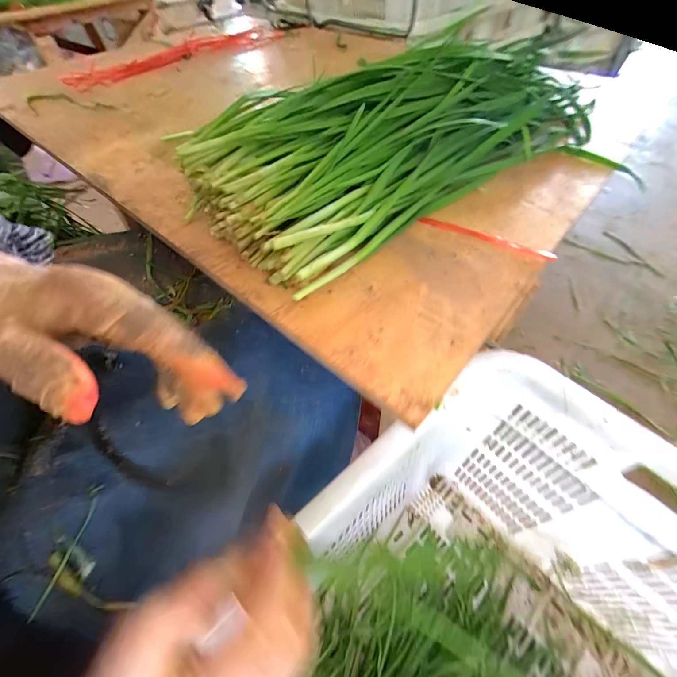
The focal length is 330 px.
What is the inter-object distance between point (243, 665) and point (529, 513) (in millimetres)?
503

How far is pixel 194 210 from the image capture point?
0.286 metres

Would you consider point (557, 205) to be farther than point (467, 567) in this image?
No

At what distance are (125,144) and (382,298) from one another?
40.2cm

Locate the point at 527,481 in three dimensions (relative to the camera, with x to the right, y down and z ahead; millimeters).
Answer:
(268, 203, 464)

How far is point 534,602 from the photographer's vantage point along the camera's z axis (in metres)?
0.512

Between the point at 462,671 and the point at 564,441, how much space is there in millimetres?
355

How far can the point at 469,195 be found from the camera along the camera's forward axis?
0.985 ft

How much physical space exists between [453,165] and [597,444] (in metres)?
0.318

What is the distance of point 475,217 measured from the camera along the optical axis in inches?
11.17

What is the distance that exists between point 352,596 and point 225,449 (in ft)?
1.417

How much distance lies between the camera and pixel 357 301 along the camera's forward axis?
0.236 meters

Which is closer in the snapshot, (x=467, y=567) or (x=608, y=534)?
(x=608, y=534)

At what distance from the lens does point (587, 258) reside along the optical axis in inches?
38.45

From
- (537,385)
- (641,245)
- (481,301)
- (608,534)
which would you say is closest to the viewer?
(481,301)

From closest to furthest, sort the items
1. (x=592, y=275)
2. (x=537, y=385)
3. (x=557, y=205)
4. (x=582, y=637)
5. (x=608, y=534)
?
(x=557, y=205), (x=537, y=385), (x=608, y=534), (x=582, y=637), (x=592, y=275)

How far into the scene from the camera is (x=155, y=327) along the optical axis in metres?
0.161

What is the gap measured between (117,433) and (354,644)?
1.556 ft

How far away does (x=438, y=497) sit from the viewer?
597 mm

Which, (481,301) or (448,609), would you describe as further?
(448,609)

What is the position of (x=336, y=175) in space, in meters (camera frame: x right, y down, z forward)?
(-0.001, -0.120, 0.240)

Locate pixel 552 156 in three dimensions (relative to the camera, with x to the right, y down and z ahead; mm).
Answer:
(220, -187, 335)

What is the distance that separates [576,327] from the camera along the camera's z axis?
2.743ft
